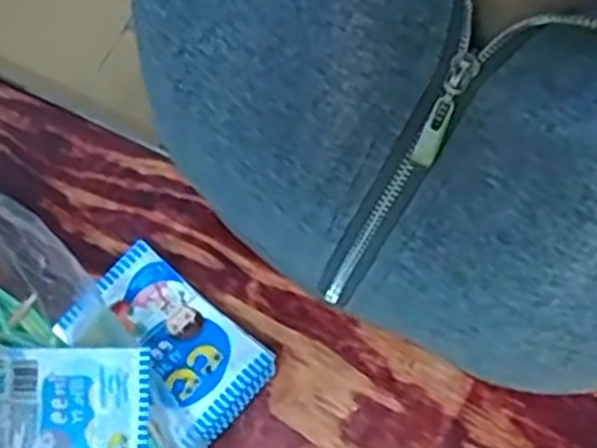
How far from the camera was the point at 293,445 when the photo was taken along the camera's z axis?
0.458 meters

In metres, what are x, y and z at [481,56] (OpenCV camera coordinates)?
(0.050, -0.046, 0.234)

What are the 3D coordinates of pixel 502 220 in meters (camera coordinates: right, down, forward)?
(0.060, -0.001, 0.249)

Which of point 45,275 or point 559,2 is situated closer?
point 559,2

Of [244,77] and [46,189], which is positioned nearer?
[244,77]

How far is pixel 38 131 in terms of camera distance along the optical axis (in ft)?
1.753

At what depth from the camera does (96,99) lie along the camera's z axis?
99.2 centimetres

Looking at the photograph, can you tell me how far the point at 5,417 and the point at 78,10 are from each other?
0.638 metres

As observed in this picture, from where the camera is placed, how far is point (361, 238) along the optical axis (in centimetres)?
27.4

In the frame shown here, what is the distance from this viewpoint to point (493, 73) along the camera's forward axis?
0.781 ft

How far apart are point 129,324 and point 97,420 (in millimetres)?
74

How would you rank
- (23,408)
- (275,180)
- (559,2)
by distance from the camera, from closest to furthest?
(559,2), (275,180), (23,408)

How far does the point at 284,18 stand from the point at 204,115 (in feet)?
0.169

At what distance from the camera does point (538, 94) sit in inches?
9.22

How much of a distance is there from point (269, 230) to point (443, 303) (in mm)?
71

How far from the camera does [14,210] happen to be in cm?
41.3

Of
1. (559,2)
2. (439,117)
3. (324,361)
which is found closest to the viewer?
(559,2)

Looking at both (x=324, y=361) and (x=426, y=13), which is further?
(x=324, y=361)

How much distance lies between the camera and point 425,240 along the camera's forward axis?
0.265m

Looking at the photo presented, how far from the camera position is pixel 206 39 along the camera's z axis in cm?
27.1

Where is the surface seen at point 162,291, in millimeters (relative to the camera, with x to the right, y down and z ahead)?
(-77, 38, 464)

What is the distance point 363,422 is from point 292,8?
0.282m

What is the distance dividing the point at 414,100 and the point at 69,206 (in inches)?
12.50
